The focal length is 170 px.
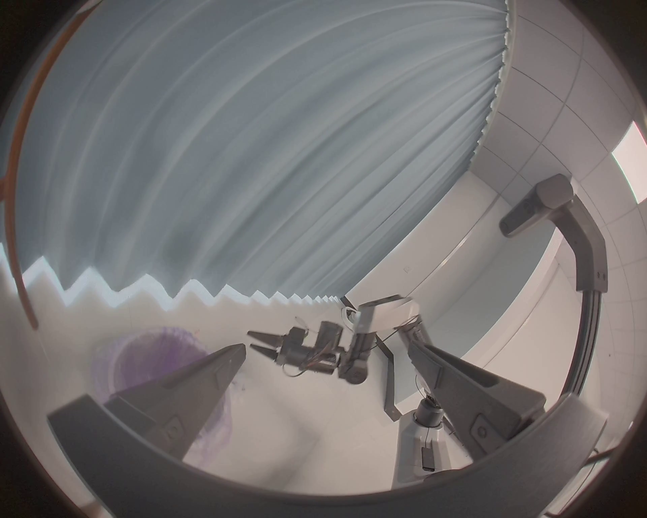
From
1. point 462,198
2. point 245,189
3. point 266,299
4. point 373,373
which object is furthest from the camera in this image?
point 462,198

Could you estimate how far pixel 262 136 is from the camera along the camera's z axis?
392mm

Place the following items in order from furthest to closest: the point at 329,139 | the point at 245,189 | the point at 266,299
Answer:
the point at 266,299
the point at 329,139
the point at 245,189

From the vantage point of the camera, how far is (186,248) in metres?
0.465

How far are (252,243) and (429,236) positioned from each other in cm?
221.9

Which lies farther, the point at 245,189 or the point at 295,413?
the point at 295,413

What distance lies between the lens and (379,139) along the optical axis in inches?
23.32

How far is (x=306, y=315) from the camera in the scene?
134.9 centimetres

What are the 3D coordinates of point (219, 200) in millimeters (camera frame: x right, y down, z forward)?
(-293, -168, 438)

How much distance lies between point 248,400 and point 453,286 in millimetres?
2382

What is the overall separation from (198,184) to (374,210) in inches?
36.86

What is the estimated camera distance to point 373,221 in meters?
1.158

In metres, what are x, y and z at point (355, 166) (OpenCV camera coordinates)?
(0.130, -0.381, 0.653)

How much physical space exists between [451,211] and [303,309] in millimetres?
2252

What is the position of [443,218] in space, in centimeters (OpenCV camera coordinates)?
(162.0, -55.9, 202.1)

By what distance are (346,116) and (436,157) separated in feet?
3.072

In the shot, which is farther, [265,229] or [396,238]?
[396,238]

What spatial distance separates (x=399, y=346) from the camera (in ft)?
6.719

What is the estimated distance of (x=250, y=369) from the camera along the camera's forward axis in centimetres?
59.3

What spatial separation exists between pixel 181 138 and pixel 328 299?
2.001 metres

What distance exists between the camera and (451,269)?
75.75 inches

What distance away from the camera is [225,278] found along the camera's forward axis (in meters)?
0.679
